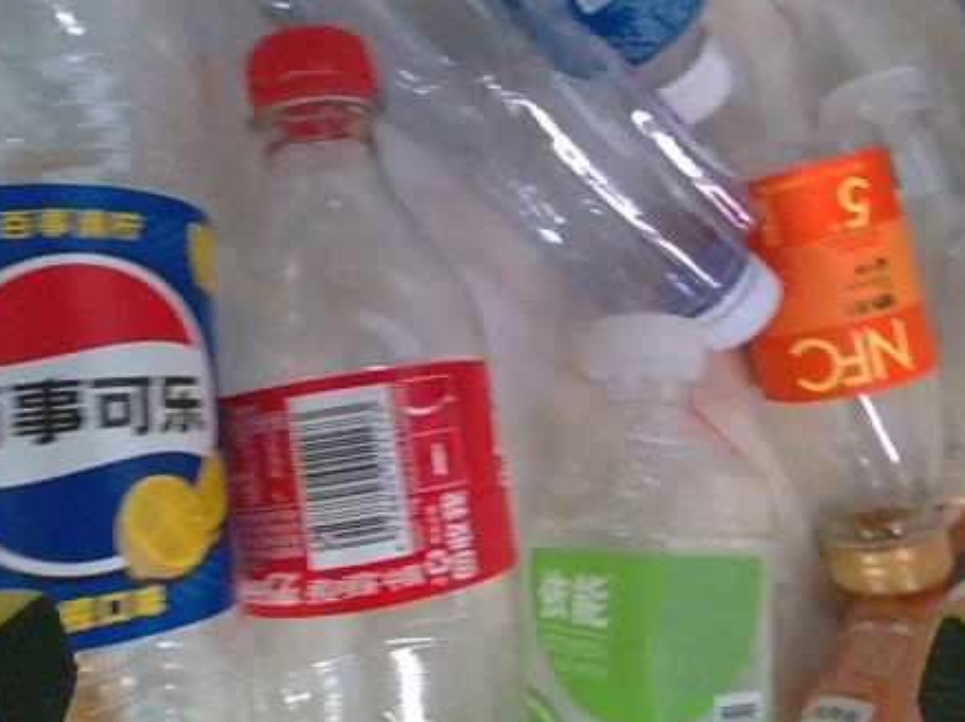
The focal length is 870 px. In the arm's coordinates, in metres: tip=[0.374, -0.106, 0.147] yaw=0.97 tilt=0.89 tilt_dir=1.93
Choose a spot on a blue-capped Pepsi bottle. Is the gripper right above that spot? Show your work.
Blue-capped Pepsi bottle: at (51, 349)
Where the gripper would land: (235, 593)
Error right in the picture ≈ -0.037 m
Error up in the picture ≈ 0.040 m
Picture right, in the arm's axes = (cos(yaw), sin(yaw)) = (cos(0.97), sin(0.97)) = (0.565, 0.825)
Picture up, in the arm's axes = (-sin(yaw), cos(yaw)) = (-0.825, 0.565)
Move = error right × picture right + error up × picture up = -0.037 × (0.565, 0.825) + 0.040 × (-0.825, 0.565) = (-0.054, -0.008) m
Target = tip + move = (0.374, -0.106) + (-0.054, -0.008) = (0.320, -0.114) m
Distance to move = √((-0.054)² + (-0.008)²) = 0.055 m
Lined up (within 0.02 m)? 0.055 ≥ 0.02, so no
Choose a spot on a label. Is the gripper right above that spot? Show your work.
Label: at (56, 462)
Where the gripper would land: (235, 593)
Error right in the picture ≈ -0.034 m
Error up in the picture ≈ 0.021 m
Picture right, in the arm's axes = (cos(yaw), sin(yaw)) = (cos(0.97), sin(0.97)) = (0.565, 0.825)
Picture up, in the arm's axes = (-sin(yaw), cos(yaw)) = (-0.825, 0.565)
Move = error right × picture right + error up × picture up = -0.034 × (0.565, 0.825) + 0.021 × (-0.825, 0.565) = (-0.037, -0.016) m
Target = tip + move = (0.374, -0.106) + (-0.037, -0.016) = (0.337, -0.122) m
Distance to move = √((-0.037)² + (-0.016)²) = 0.040 m
Lined up (within 0.02 m)? 0.040 ≥ 0.02, so no
